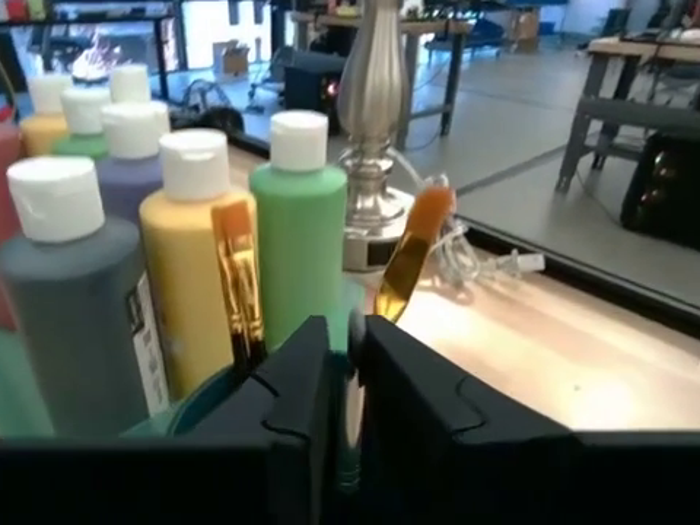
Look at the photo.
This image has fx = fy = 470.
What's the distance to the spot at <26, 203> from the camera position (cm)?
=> Estimated at 14.5 centimetres.
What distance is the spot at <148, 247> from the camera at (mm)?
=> It's about 192 millimetres away.
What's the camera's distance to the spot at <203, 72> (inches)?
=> Looks like 193.5 inches.
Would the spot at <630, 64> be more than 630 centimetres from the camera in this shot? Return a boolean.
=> false
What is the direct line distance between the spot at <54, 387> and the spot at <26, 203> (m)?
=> 0.074 metres
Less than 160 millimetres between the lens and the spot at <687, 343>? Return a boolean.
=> false
